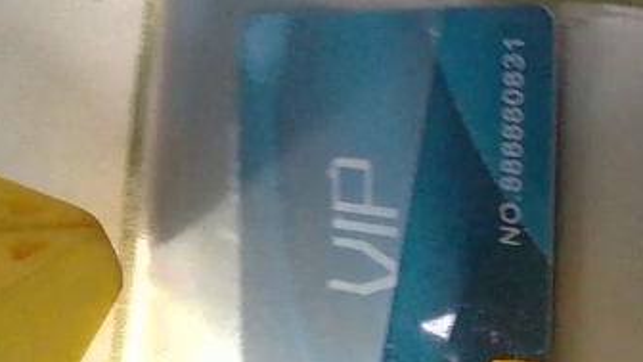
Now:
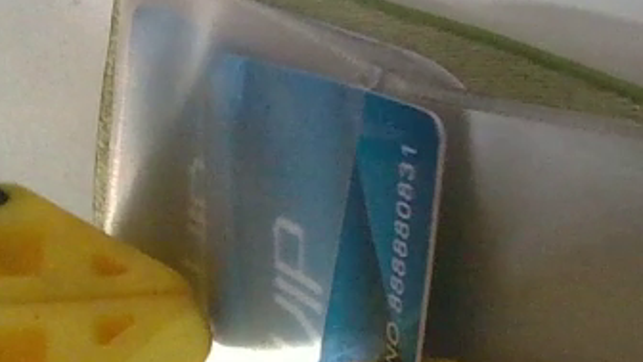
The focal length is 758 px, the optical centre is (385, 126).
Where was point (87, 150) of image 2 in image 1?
[110, 142]
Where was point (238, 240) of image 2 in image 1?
[289, 189]
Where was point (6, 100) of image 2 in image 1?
[16, 109]
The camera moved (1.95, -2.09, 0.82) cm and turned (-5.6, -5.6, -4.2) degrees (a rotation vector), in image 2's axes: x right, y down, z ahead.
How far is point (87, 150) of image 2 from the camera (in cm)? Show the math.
Match in image 1: (110, 142)
Lens distortion: small
Without the rotation = (110, 142) rotated by (5.6, 5.6, 4.2) degrees = (193, 51)
Parallax in x = 193 - 87 = 106 px
Pixels from centre = 193 - 385 = -192 px
Depth = (focal length * move right - pixels from centre * move ahead) / parallax = (758 * 1.95 - (-192) * 0.82) / 106 = (1478.1 - (-157.44)) / 106 = 1635.54 / 106 = 15.4 cm
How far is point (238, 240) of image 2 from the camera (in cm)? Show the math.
Match in image 1: (289, 189)
Lens distortion: small
Without the rotation = (289, 189) rotated by (5.6, 5.6, 4.2) degrees = (362, 110)
Parallax in y = 110 - 240 = -130 px
Pixels from centre = 110 - 126 = -16 px
Depth = (focal length * move down - pixels from centre * move ahead) / parallax = (758 * (-2.09) - (-16) * 0.82) / (-130) = (-1584.22 - (-13.12)) / (-130) = -1571.1 / (-130) = 12.1 cm
